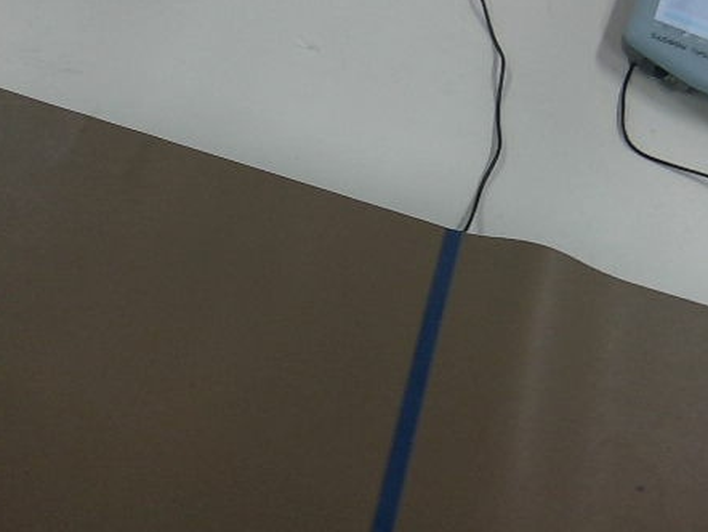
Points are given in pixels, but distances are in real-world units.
The estimated distance from the spot at pixel (194, 50) to the spot at pixel (292, 452) is 14 inches.
The estimated distance from the spot at pixel (10, 324) to the spot at pixel (231, 439) is 5 inches.
The estimated distance from the spot at pixel (114, 401) to the spot at pixel (197, 319) is 2 inches.
